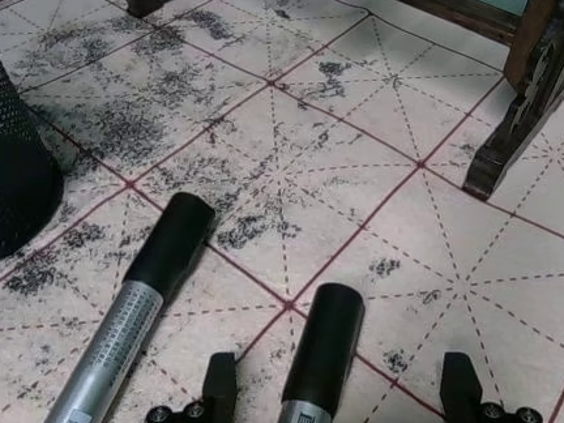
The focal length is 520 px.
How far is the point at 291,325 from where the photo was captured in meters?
0.20

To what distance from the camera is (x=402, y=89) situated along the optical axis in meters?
0.29

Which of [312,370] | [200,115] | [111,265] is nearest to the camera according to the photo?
[312,370]

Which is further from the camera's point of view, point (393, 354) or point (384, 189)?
point (384, 189)

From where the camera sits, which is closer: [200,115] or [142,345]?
[142,345]

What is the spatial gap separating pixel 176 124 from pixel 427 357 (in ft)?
0.56

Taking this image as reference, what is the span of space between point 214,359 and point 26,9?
301 mm

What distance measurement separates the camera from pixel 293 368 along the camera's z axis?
172 mm

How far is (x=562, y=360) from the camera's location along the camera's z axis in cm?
18.1

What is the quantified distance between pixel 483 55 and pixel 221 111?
16.4 cm

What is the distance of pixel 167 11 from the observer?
345mm

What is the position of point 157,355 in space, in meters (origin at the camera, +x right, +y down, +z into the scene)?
(-0.046, 0.053, 0.193)

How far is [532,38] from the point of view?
208 mm

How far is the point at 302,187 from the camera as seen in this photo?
0.24m

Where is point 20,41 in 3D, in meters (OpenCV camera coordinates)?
(-0.162, -0.106, 0.326)

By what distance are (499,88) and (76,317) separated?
0.24 m

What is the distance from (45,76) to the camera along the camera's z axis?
30.2cm

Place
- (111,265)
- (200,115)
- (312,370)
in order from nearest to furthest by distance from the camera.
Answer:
(312,370), (111,265), (200,115)

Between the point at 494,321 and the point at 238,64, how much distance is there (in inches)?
7.92

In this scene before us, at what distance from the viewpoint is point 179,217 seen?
0.21 meters

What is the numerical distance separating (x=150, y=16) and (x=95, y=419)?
10.28 inches

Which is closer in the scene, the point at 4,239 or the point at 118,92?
the point at 4,239

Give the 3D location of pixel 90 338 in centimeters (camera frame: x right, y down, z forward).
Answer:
(-7.2, 4.8, 19.8)
